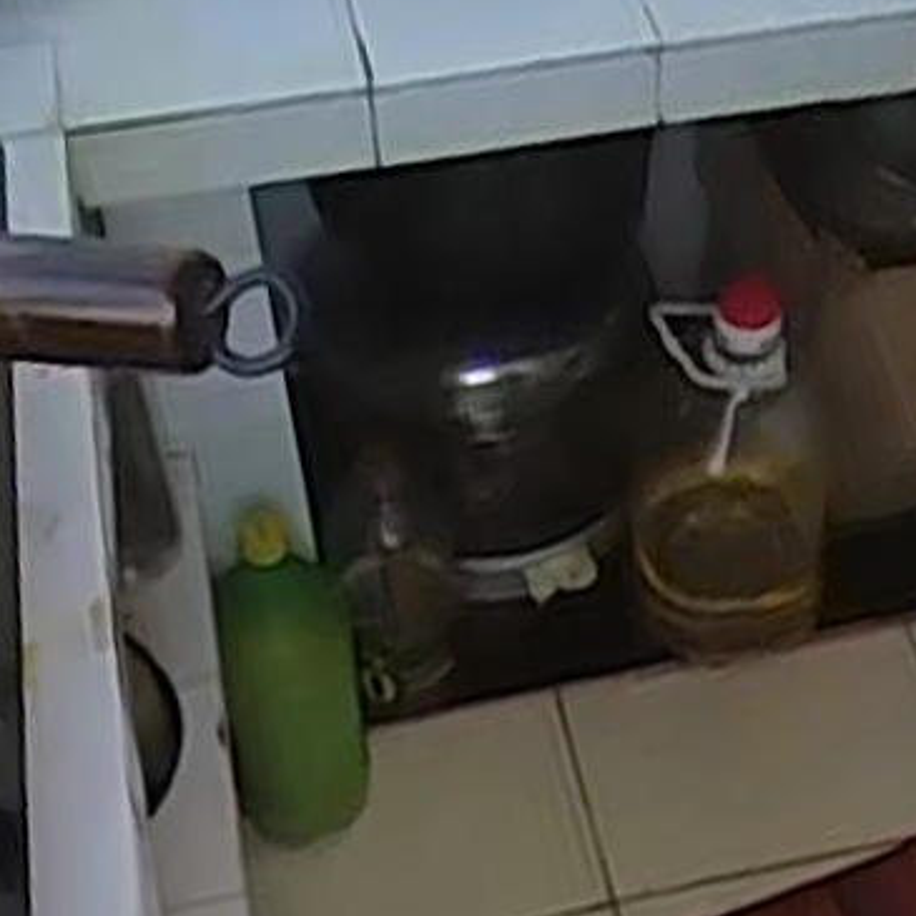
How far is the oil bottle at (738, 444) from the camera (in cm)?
150.5
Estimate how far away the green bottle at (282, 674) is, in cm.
136.5
